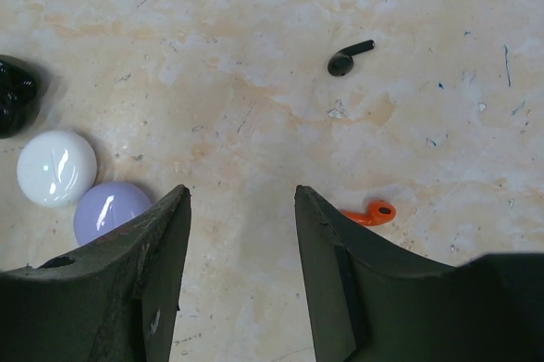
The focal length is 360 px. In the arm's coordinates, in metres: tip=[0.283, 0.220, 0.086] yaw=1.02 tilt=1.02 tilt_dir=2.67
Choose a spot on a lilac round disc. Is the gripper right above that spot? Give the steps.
Lilac round disc: pixel (111, 204)
Where the gripper would land: (262, 193)
Offset right in the image: about -0.087 m
Offset up in the image: about -0.007 m
Image right, in the arm's axes = (cos(yaw), sin(yaw)) = (cos(1.02), sin(1.02)) = (0.523, 0.852)
Image up, in the arm's axes = (-sin(yaw), cos(yaw)) = (-0.852, 0.523)
Move = offset right * image right + offset up * image up = -0.087 * (0.523, 0.852) + (-0.007) * (-0.852, 0.523) = (-0.040, -0.078) m
Goal = tip + move = (0.283, 0.220) + (-0.040, -0.078) = (0.243, 0.142) m
Length of the move = sqrt((-0.040)^2 + (-0.078)^2) = 0.088 m
Lined up (within 0.02 m)? 0.088 >= 0.02, so no
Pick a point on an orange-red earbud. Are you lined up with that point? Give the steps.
Orange-red earbud: pixel (380, 211)
Where the gripper would land: (262, 193)
Offset right in the image: about 0.067 m
Offset up in the image: about -0.010 m
Image right, in the arm's axes = (cos(yaw), sin(yaw)) = (cos(1.02), sin(1.02)) = (0.523, 0.852)
Image up, in the arm's axes = (-sin(yaw), cos(yaw)) = (-0.852, 0.523)
Move = offset right * image right + offset up * image up = 0.067 * (0.523, 0.852) + (-0.010) * (-0.852, 0.523) = (0.044, 0.052) m
Goal = tip + move = (0.283, 0.220) + (0.044, 0.052) = (0.327, 0.272) m
Length of the move = sqrt(0.044^2 + 0.052^2) = 0.068 m
Lined up (within 0.02 m)? 0.068 >= 0.02, so no
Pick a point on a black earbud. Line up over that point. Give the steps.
Black earbud: pixel (341, 62)
Where the gripper would land: (262, 193)
Offset right in the image: about 0.048 m
Offset up in the image: about 0.076 m
Image right, in the arm's axes = (cos(yaw), sin(yaw)) = (cos(1.02), sin(1.02)) = (0.523, 0.852)
Image up, in the arm's axes = (-sin(yaw), cos(yaw)) = (-0.852, 0.523)
Move = offset right * image right + offset up * image up = 0.048 * (0.523, 0.852) + 0.076 * (-0.852, 0.523) = (-0.040, 0.081) m
Goal = tip + move = (0.283, 0.220) + (-0.040, 0.081) = (0.243, 0.301) m
Length of the move = sqrt((-0.040)^2 + 0.081^2) = 0.090 m
Lined up to begin with (within 0.02 m)? 0.090 >= 0.02, so no
